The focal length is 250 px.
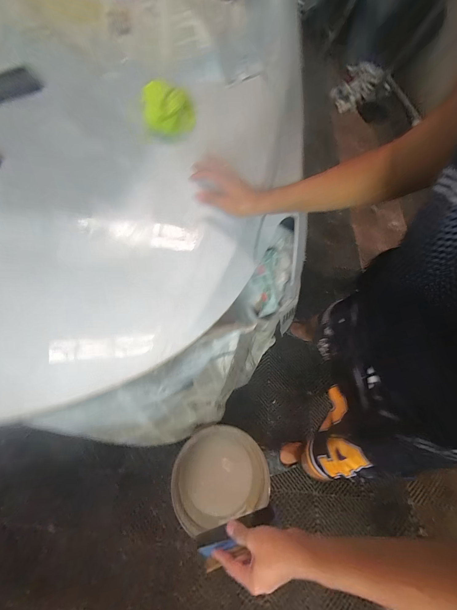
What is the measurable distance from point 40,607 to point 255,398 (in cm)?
98.0

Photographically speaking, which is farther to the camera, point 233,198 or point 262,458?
point 262,458

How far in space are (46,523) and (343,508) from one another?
1.124 meters

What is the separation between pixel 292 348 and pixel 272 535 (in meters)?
0.946

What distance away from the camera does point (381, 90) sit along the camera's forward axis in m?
2.030

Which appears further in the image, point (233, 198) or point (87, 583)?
point (87, 583)

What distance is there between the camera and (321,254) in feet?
5.539

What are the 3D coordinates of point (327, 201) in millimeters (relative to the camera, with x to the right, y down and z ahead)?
(176, -184, 438)

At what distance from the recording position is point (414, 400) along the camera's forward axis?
0.455m

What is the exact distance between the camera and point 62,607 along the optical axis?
2.589ft

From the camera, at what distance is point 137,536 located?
0.896 meters

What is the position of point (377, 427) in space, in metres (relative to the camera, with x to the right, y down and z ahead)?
(0.283, 0.233, 0.469)

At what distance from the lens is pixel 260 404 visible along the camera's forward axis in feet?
3.946

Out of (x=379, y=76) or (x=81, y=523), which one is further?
(x=379, y=76)

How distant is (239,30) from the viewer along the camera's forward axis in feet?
2.100

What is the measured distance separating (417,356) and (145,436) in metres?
0.686

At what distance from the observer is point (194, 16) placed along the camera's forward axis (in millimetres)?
550

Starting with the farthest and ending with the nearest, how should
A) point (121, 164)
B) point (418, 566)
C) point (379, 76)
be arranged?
1. point (379, 76)
2. point (121, 164)
3. point (418, 566)

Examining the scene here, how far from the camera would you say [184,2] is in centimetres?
54.8

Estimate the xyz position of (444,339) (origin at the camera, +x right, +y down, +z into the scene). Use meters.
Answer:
(0.402, 0.065, 0.460)

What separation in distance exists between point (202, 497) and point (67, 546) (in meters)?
0.488

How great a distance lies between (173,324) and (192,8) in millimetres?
688

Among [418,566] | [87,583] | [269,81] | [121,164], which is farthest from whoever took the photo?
[87,583]
